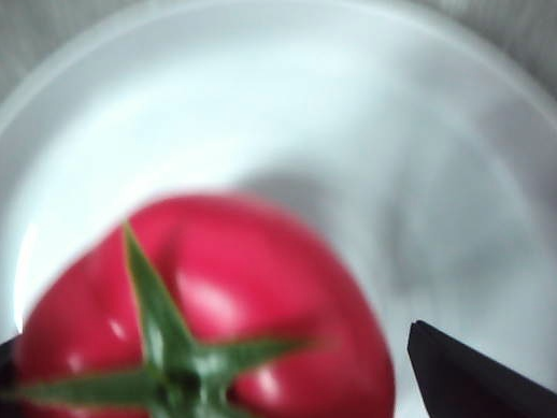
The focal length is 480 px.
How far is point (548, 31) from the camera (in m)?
0.135
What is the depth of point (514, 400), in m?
0.083
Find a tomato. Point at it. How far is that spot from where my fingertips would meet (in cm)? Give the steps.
Where the fingertips would meet: at (233, 338), depth ≈ 12.3 cm
Tomato: at (248, 276), depth ≈ 8.1 cm
Forward = object depth − fingertip depth = 8.1 − 12.3 = -4.2 cm
Right of the fingertips ≈ 0.2 cm
Down from the fingertips ≈ -2.0 cm
Distance = √(forward² + right² + down²) = √((-4.2)² + 0.2² + (-2.0)²) = 4.7 cm
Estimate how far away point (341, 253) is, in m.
0.139
